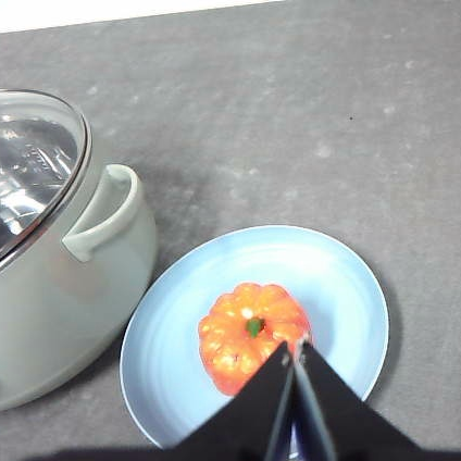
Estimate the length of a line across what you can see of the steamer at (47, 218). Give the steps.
Physical size ≈ 23.5 cm
Opposite edges: (47, 94), (47, 393)
Apparent size = 393 − 94 = 299 px
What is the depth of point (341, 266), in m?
0.39
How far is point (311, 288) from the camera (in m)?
0.40
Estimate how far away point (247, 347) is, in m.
0.31
